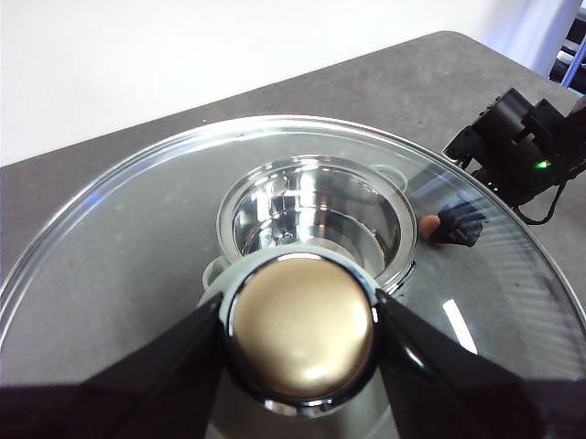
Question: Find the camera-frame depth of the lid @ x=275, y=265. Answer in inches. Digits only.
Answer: 4.5

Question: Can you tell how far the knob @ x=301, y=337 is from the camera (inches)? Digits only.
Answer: 4.0

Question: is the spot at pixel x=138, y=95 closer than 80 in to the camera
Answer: Yes

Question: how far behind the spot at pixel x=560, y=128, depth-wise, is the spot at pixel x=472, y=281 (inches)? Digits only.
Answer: 6.8

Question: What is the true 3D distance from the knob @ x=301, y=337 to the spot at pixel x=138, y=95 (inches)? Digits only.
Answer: 31.8

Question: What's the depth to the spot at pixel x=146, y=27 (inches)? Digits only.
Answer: 28.5

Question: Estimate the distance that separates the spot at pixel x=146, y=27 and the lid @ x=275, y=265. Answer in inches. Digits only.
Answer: 29.4

